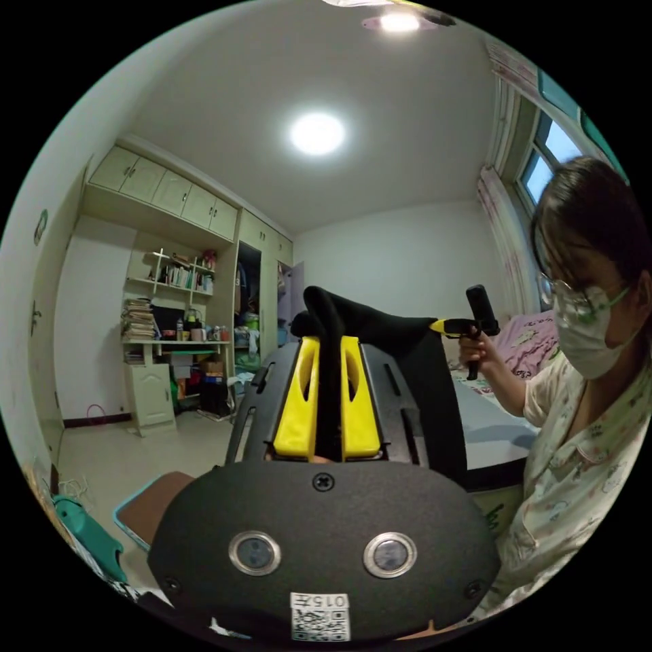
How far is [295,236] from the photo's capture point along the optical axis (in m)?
3.653

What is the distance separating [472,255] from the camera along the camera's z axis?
2.489 m

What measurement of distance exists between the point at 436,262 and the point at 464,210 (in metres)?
1.274

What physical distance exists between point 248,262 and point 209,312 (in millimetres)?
990

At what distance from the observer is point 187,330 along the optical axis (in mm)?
2128

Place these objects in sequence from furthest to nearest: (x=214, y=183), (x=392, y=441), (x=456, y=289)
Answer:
1. (x=456, y=289)
2. (x=214, y=183)
3. (x=392, y=441)

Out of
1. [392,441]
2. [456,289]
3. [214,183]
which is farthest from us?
[456,289]

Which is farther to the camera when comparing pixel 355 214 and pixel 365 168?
pixel 355 214

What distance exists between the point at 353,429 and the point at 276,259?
3552 millimetres

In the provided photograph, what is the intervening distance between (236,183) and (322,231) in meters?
1.855

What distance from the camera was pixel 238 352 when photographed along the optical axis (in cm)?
261.3

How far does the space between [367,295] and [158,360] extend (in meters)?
3.212

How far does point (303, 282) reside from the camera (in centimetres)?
352.3

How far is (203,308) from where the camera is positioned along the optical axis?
254.7 centimetres

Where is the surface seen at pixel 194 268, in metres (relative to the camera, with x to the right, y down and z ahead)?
(-1.859, -0.896, 2.193)

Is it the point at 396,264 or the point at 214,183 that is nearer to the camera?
the point at 214,183

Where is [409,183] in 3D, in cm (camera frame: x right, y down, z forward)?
(133.1, -243.7, 236.3)

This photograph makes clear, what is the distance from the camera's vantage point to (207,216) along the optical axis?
196.9 centimetres

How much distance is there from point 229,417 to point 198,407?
63.9 cm

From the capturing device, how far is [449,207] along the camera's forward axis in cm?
259.9

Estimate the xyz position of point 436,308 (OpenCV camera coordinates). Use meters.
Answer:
(1.754, -0.389, 2.765)

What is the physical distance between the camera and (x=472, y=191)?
7.319ft

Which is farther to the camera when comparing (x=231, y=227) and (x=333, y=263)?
(x=333, y=263)
